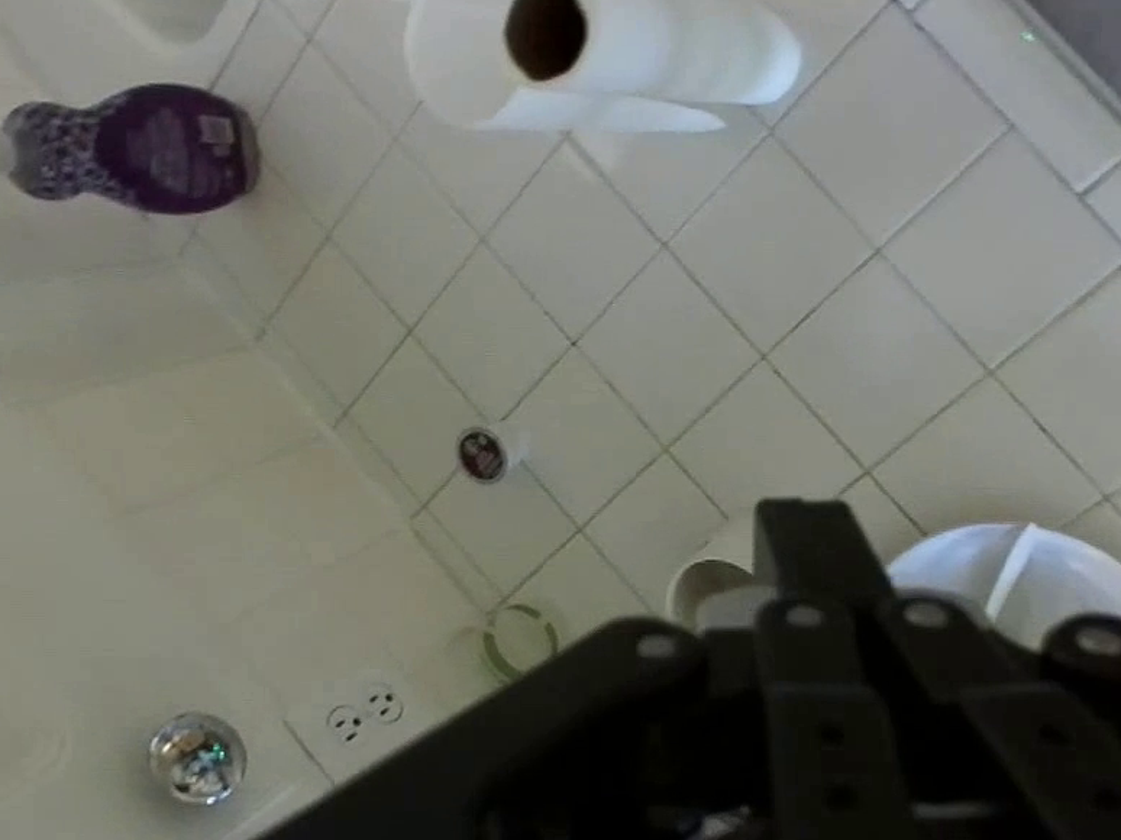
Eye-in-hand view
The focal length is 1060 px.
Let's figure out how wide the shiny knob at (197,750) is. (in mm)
31mm
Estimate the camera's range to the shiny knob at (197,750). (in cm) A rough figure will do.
35cm
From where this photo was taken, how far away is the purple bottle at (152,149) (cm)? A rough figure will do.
84cm
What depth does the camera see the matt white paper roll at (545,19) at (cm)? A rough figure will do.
49cm
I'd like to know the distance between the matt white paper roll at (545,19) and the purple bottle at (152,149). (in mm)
477mm
